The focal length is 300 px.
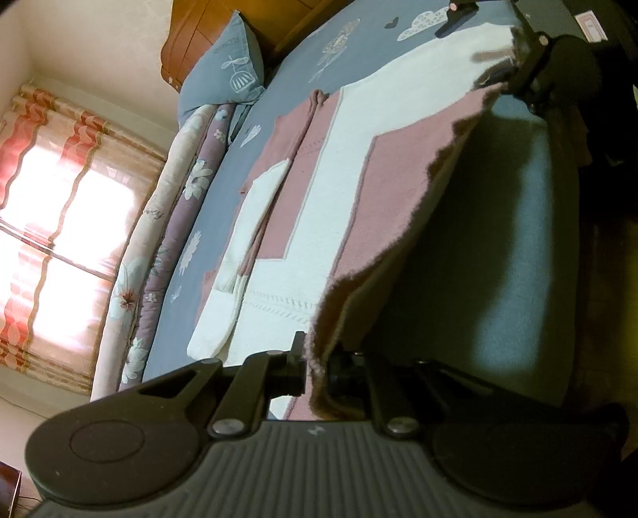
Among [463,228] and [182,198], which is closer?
[463,228]

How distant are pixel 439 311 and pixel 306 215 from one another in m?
0.21

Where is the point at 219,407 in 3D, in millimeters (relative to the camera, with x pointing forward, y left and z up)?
(67, 25, -36)

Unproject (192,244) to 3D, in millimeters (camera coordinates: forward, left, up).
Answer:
(843, 372, 71)

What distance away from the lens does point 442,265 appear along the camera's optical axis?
0.18 metres

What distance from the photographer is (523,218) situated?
0.15m

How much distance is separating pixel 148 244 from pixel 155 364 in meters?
0.43

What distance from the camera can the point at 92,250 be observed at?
1882 mm

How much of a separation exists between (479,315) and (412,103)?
222 millimetres

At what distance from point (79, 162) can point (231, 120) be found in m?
1.78

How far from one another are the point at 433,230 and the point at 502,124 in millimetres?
104

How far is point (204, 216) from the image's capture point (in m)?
0.88

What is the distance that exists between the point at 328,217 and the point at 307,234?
0.03 m

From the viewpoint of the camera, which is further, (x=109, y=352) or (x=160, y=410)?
(x=109, y=352)

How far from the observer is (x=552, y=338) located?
11.5cm

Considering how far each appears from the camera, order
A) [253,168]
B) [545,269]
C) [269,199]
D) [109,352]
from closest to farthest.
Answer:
1. [545,269]
2. [269,199]
3. [253,168]
4. [109,352]

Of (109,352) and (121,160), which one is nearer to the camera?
(109,352)

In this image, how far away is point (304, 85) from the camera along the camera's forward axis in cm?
59.7

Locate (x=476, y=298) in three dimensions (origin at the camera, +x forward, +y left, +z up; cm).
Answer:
(15.8, -9.6, -1.8)

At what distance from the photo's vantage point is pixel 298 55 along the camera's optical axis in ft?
2.73

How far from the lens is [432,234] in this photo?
0.20m

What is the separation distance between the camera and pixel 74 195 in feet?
5.78

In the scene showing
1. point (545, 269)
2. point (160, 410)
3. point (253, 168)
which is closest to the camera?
point (160, 410)
